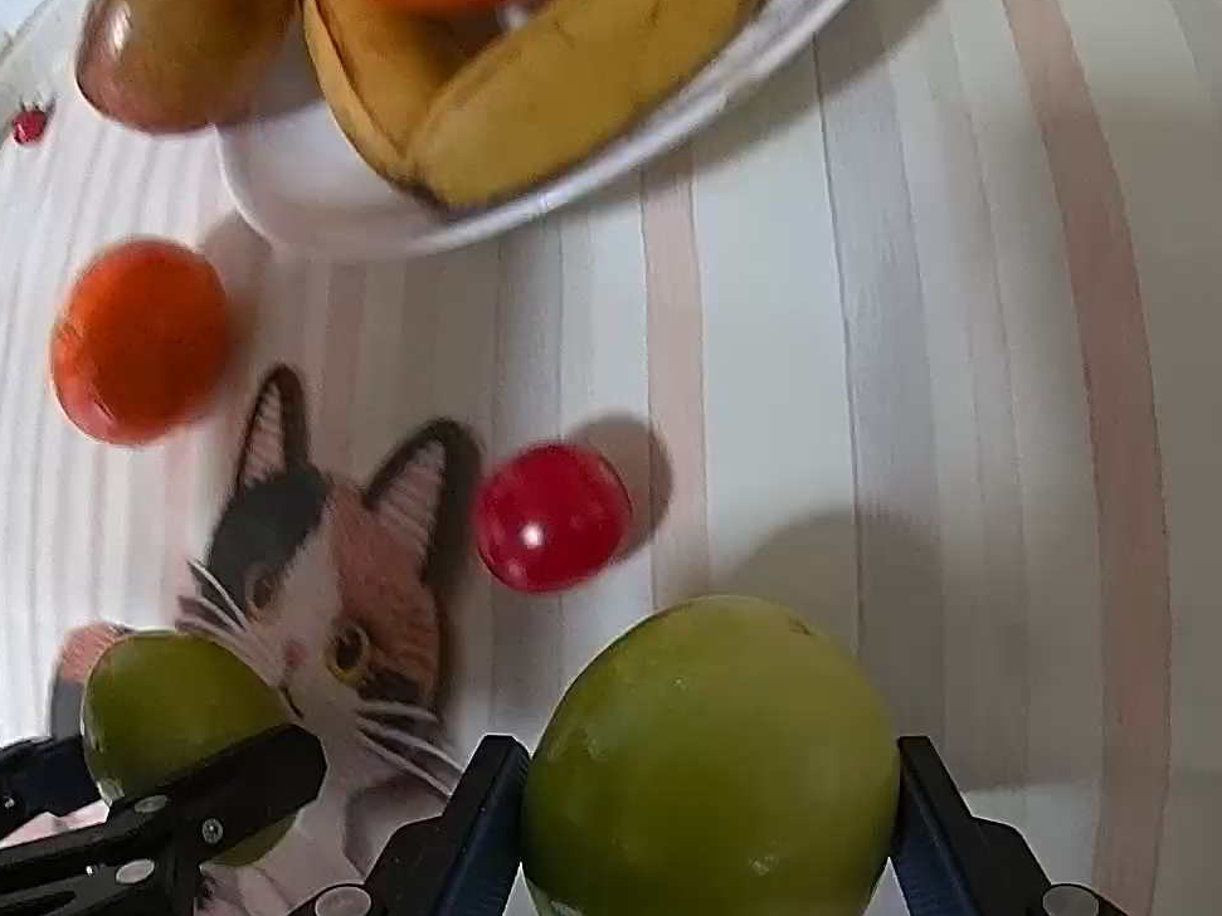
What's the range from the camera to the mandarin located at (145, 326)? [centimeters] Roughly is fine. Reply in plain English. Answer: In camera coordinates, the mandarin located at (145, 326) has a depth of 17 cm.
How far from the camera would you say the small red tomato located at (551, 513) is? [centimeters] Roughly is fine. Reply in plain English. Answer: Along the camera's viewing axis, the small red tomato located at (551, 513) is 14 cm out.
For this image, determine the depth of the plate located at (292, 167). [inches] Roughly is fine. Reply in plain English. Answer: Seen from the camera, the plate located at (292, 167) lies at a depth of 7 in.
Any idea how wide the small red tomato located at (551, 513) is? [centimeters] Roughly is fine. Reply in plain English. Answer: The estimated width of the small red tomato located at (551, 513) is 3 cm.
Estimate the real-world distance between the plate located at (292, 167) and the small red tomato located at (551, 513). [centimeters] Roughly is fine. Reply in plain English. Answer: A straight line from the plate located at (292, 167) to the small red tomato located at (551, 513) would be 13 cm long.
